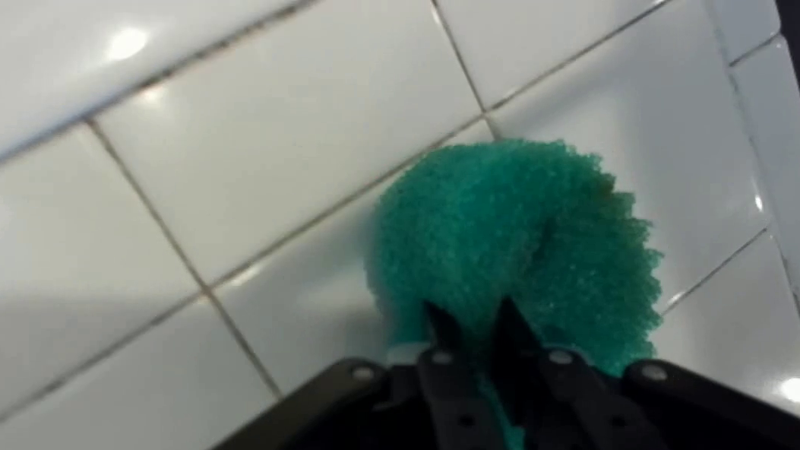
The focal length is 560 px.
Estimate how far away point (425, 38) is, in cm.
18.5
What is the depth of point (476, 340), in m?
0.16
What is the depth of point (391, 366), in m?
0.14
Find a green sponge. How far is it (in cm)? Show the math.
Pixel: (506, 223)
Edges: (373, 235), (654, 266)
Apparent span = sqrt((654 - 373)**2 + (266 - 235)**2) = 283 px
Physical span ~ 8.9 cm
Distance from the camera = focal length * physical span / apparent span = 560 * 8.9 / 283 = 17.6 cm
